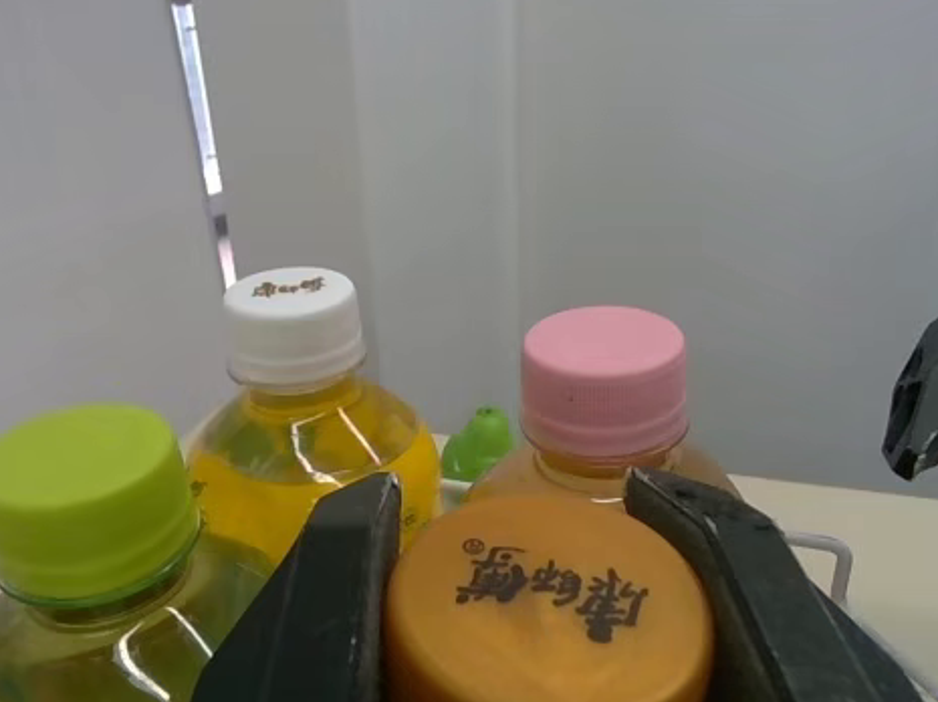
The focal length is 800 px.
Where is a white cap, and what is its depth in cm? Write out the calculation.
Location: (293, 315)
Opposite edges: (228, 331), (359, 323)
Size in pixels = √((359 − 228)² + (331 − 323)²) = 131 px
Physical size ≈ 2.9 cm
Distance = focal length × physical size / size in pixels = 800 × 2.9 / 131 = 17.7 cm
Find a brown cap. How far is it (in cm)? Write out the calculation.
Location: (549, 628)
Opposite edges: (388, 683), (705, 683)
Size in pixels = 705 − 388 = 317 px
Physical size ≈ 2.7 cm
Distance = focal length × physical size / size in pixels = 800 × 2.7 / 317 = 6.8 cm
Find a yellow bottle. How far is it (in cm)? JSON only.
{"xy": [307, 428], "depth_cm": 18.2}
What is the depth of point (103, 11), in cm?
75.0
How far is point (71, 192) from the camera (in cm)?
75.6
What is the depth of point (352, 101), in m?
0.815
